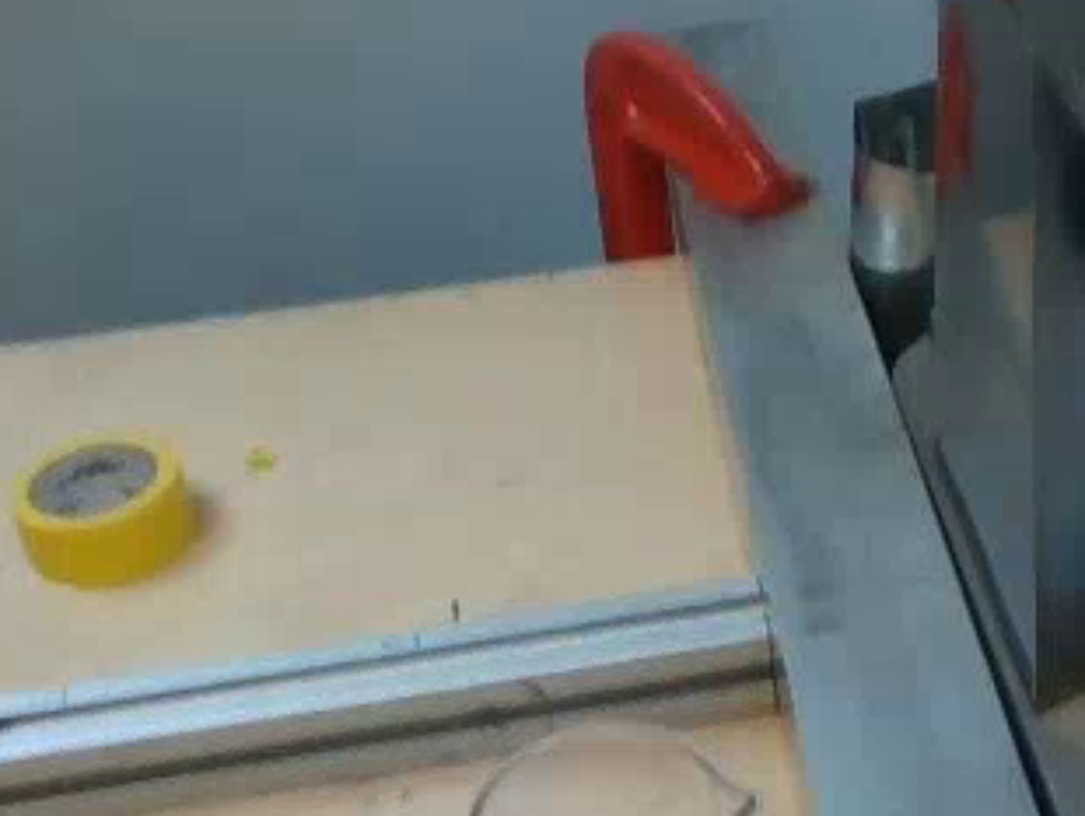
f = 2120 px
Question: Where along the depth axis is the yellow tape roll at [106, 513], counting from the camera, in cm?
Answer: 69

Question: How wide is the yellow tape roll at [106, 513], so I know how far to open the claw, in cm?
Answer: 5

